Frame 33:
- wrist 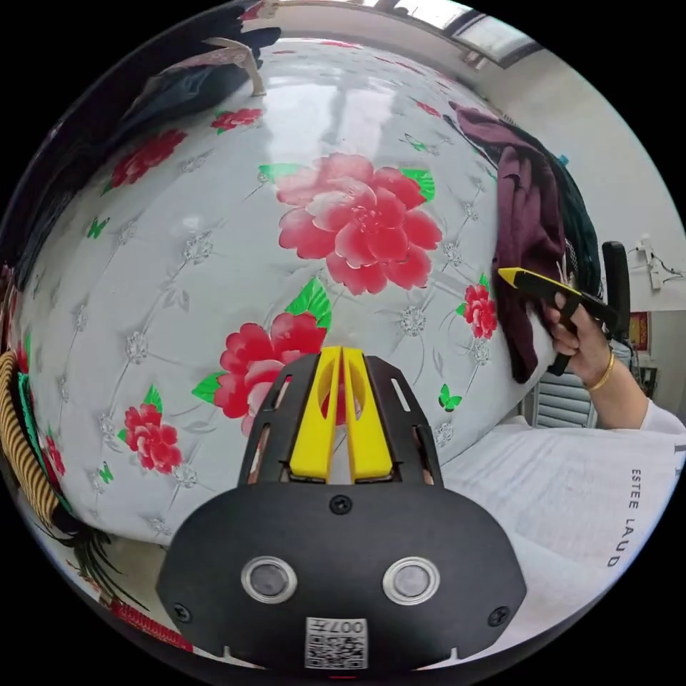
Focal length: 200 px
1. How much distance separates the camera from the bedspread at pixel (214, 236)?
15.7 cm
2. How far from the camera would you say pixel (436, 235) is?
22.4 cm
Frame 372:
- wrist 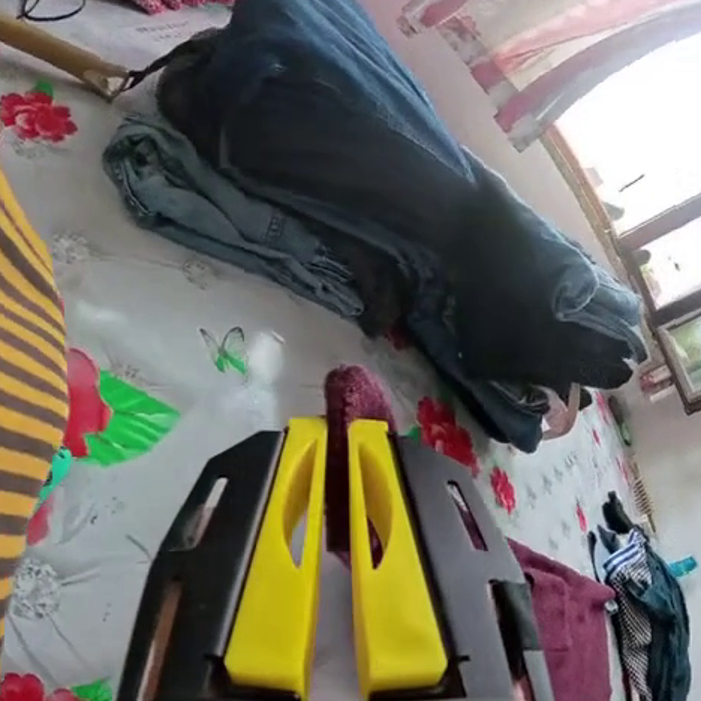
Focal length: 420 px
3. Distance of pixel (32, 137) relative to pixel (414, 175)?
37.0 cm
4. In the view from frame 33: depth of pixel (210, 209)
15.4 cm
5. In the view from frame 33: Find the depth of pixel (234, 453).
16.2 cm
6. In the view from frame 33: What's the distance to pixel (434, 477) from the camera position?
5.8 cm
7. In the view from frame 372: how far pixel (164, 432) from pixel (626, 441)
271.4 cm
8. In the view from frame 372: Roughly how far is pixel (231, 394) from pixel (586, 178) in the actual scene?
207.6 cm
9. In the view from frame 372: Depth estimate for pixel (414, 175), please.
42.1 cm
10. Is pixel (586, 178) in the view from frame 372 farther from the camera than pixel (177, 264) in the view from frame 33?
Yep
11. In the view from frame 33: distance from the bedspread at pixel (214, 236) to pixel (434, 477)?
24.8 cm
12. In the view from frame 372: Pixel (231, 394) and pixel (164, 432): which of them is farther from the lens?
Pixel (231, 394)
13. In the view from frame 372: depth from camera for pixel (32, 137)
29.2 cm
